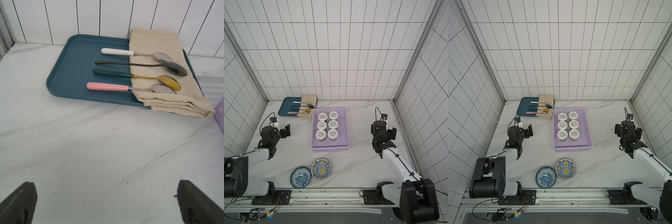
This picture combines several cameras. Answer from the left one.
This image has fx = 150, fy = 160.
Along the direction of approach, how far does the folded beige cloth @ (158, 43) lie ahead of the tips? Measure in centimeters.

34.5 cm

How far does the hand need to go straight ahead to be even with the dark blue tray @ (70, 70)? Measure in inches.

10.3 in

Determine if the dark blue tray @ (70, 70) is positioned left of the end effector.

yes

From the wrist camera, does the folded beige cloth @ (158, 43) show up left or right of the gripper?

right

